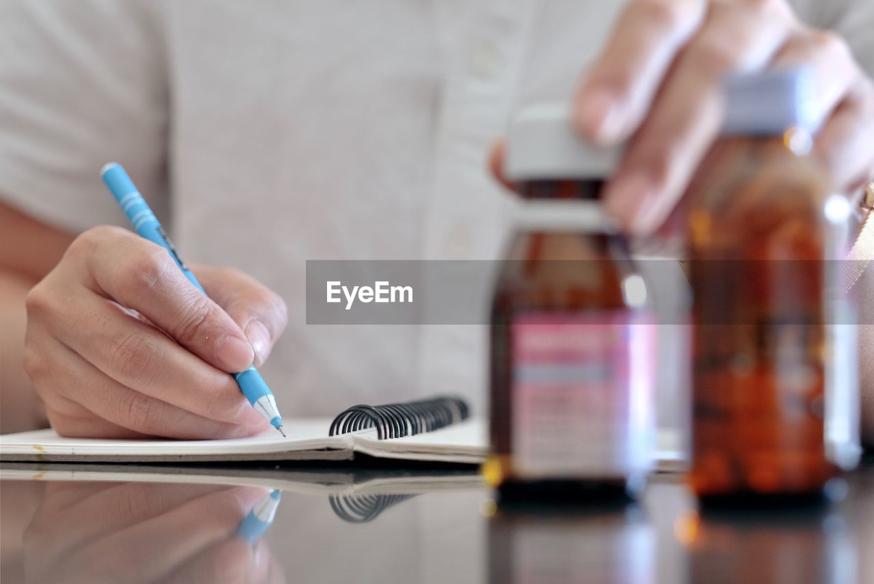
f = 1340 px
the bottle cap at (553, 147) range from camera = 34.6 cm
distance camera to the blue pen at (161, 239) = 57.2 cm
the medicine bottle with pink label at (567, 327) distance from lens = 34.6 cm
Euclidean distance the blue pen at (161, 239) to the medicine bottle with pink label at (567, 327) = 27.4 cm
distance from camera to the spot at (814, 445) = 34.0 cm
